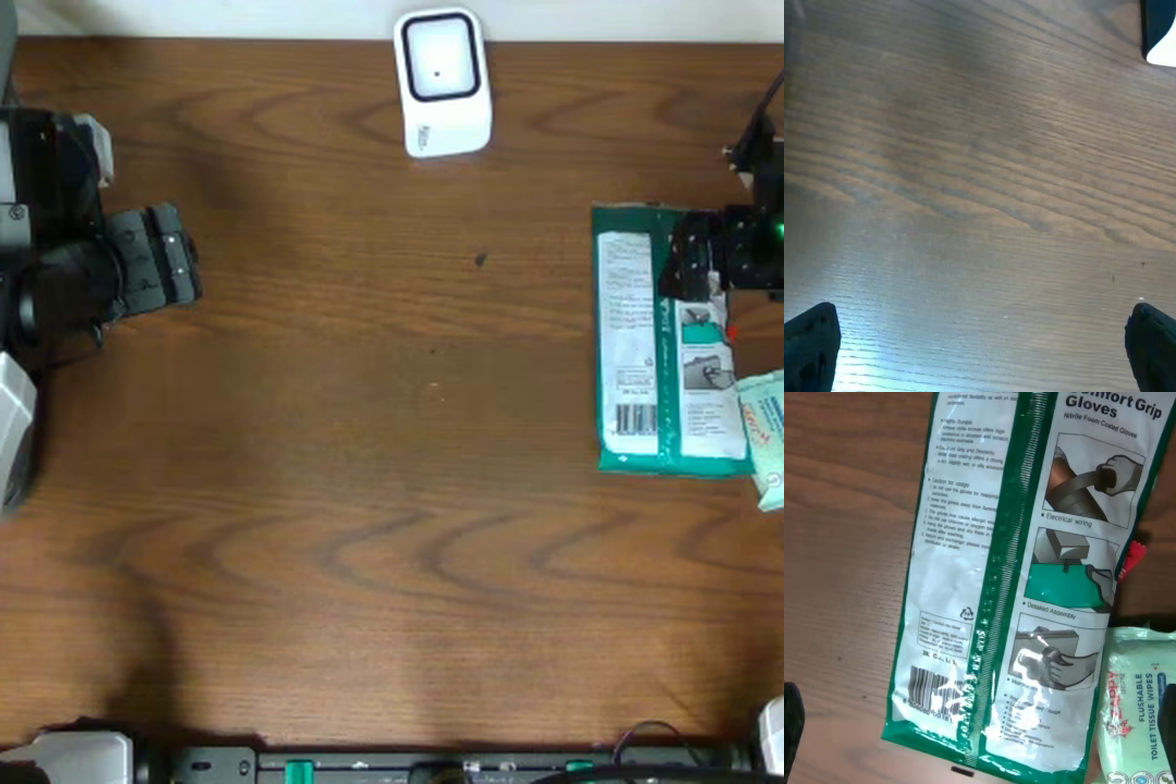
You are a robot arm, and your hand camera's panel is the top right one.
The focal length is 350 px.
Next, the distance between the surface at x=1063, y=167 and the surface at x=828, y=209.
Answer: About 22.3 centimeters.
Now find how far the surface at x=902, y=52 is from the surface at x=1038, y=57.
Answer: About 13.5 centimeters.
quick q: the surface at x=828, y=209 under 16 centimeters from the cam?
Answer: No.
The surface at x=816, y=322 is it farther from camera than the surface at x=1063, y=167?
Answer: No.
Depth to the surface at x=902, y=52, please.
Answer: About 32.8 centimeters.
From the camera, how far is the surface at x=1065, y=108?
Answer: About 36.1 centimeters.
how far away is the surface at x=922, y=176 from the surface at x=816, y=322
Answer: About 24.0 centimeters.
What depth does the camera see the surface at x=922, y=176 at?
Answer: About 32.1 centimeters.
